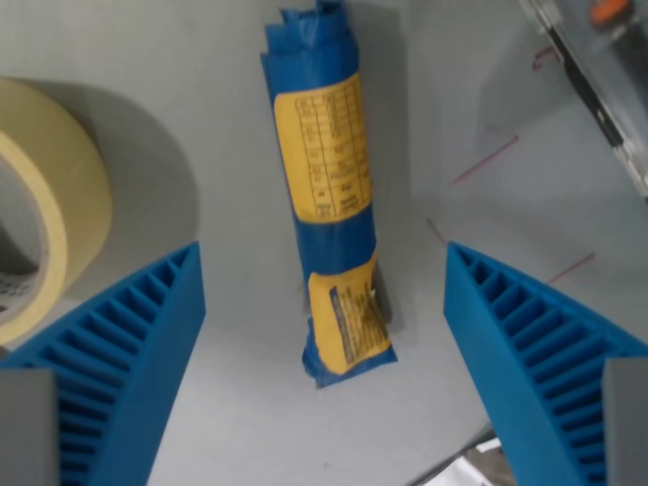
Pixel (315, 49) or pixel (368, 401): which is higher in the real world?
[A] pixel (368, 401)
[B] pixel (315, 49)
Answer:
[B] pixel (315, 49)
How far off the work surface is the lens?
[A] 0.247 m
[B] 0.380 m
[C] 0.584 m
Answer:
[A] 0.247 m
